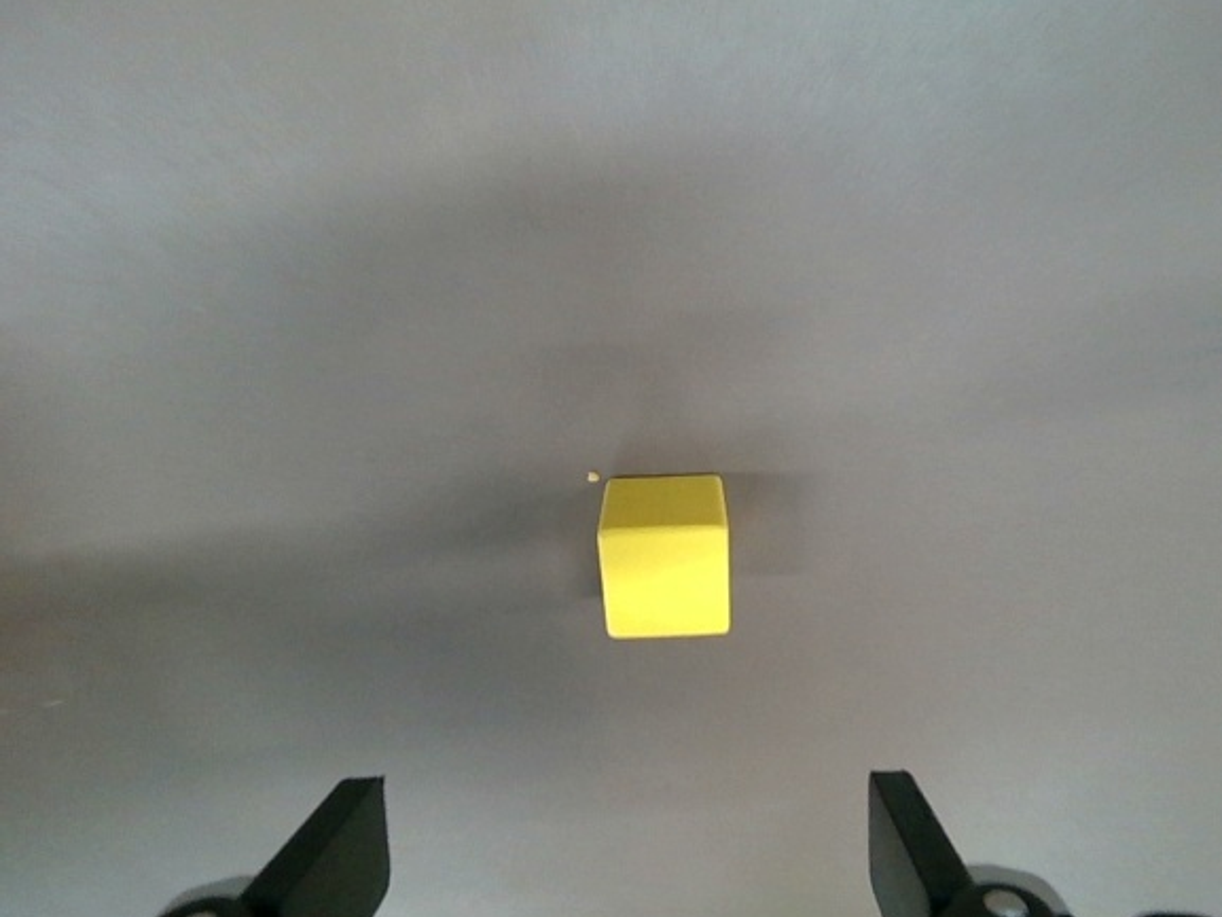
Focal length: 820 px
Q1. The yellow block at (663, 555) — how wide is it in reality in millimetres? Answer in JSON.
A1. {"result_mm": 49}

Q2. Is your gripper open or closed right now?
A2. Open

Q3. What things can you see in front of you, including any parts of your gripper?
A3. A yellow block, a tiny crumb-like speck and two dark gripper fingers

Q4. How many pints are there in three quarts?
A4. Six pints

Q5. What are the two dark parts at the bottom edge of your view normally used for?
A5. Gripping and holding objects

